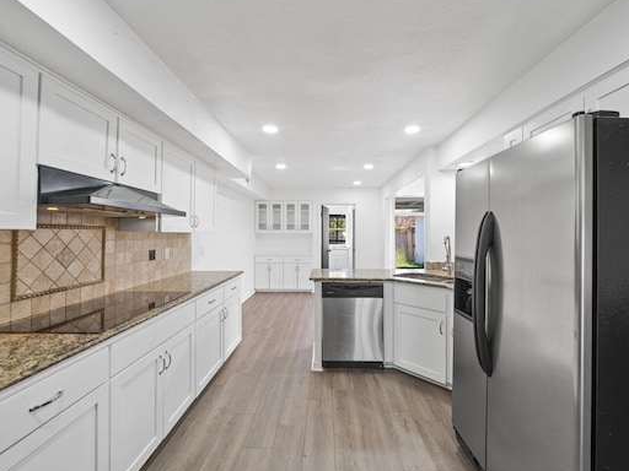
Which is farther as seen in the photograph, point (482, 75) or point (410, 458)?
point (482, 75)

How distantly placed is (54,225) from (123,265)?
0.79 meters

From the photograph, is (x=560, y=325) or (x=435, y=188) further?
(x=435, y=188)

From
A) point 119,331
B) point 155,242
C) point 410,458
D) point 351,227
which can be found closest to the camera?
point 119,331

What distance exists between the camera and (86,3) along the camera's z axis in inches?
62.8

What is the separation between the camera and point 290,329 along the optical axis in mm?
4809

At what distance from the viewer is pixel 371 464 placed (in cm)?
193

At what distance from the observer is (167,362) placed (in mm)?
2103

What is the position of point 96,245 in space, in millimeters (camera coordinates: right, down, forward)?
(-1503, 76, 2474)

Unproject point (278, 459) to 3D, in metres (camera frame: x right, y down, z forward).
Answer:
(-0.21, 1.29, 1.99)

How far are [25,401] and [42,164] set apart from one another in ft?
3.38

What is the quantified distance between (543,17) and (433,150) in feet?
8.21

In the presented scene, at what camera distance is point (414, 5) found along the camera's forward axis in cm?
171

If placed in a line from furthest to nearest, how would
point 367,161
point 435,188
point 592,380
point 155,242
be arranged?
point 367,161 > point 435,188 > point 155,242 > point 592,380

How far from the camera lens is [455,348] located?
2102 mm

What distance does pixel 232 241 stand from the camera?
20.7 feet

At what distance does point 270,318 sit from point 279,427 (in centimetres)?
315

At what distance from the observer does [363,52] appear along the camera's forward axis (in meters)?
2.13

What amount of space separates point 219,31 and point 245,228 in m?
5.44

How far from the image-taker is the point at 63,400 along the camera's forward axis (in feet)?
4.11

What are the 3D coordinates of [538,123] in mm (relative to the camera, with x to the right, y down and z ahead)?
(1463, -729, 2271)

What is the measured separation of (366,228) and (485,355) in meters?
6.44

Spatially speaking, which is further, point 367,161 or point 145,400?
point 367,161
